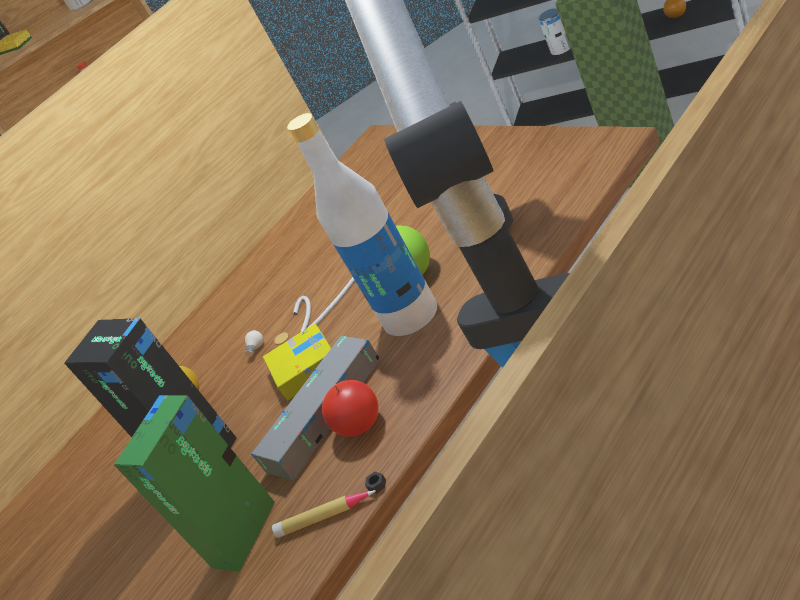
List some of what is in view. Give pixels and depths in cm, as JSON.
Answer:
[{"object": "box", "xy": [307, 409], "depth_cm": 108.7}]

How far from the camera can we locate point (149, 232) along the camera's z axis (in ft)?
5.08

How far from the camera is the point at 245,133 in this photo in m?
1.66

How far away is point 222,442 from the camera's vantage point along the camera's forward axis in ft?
3.22

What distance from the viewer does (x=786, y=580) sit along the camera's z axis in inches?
37.60

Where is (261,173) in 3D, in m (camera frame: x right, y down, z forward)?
(-0.251, -0.229, 1.699)

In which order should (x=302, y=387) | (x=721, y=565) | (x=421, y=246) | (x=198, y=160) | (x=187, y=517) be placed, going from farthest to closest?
(x=198, y=160) > (x=421, y=246) > (x=302, y=387) > (x=187, y=517) > (x=721, y=565)

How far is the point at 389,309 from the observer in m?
1.15

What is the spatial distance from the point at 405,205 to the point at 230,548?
0.61 metres

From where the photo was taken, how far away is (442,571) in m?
0.54

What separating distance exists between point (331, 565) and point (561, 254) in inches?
18.63

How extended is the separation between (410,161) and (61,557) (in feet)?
2.46

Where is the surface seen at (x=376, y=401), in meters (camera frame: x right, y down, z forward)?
(-0.027, 0.115, 1.059)

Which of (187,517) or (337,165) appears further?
(337,165)

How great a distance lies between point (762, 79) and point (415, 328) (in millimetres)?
536

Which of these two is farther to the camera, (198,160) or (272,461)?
(198,160)

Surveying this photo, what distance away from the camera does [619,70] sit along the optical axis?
88.05 inches

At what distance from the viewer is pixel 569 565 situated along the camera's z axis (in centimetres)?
64.2
